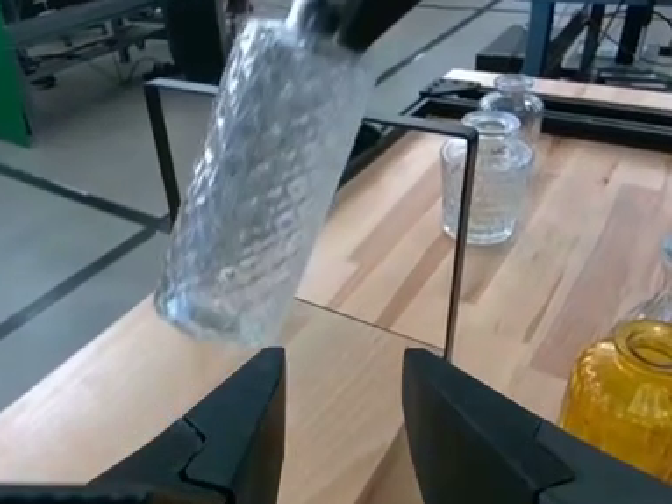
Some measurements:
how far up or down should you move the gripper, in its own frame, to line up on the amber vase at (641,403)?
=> down by 3.2 inches
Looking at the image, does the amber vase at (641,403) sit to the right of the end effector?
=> yes
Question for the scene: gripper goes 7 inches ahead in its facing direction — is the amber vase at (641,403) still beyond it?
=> no
